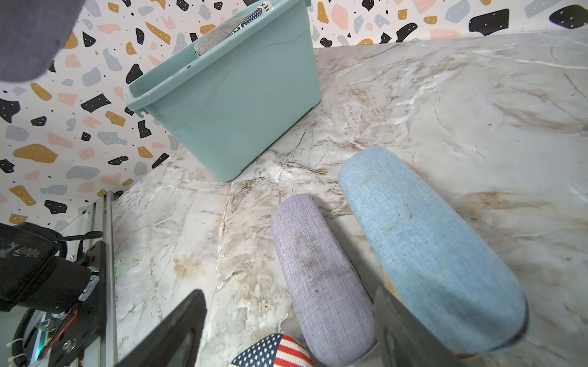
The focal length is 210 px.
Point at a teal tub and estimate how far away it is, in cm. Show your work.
Pixel: (229, 98)
Opposite edges: (214, 47), (275, 139)
Size in pixels = √((275 - 214)² + (139 - 47)²) = 110 px
Physical size ≈ 16.5 cm
Distance = focal length · physical size / size in pixels = 210 · 16.5 / 110 = 31.5 cm
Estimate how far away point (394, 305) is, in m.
0.081
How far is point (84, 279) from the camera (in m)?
0.313
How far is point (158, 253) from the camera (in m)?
0.328
